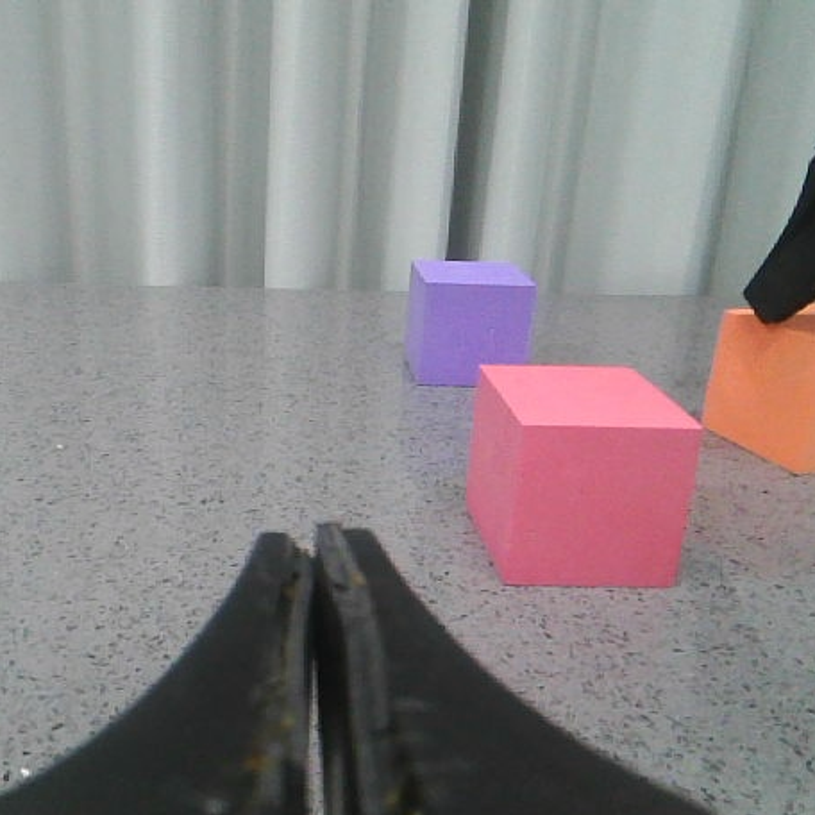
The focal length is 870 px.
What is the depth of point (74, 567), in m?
0.306
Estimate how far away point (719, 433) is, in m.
0.441
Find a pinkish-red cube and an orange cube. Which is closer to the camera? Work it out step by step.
Pinkish-red cube: at (585, 454), depth ≈ 28.7 cm
Orange cube: at (796, 383), depth ≈ 39.6 cm
Depths: 28.7 < 39.6
Closer to the camera: pinkish-red cube
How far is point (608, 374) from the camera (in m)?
0.333
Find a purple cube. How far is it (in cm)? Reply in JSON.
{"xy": [470, 308], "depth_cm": 48.1}
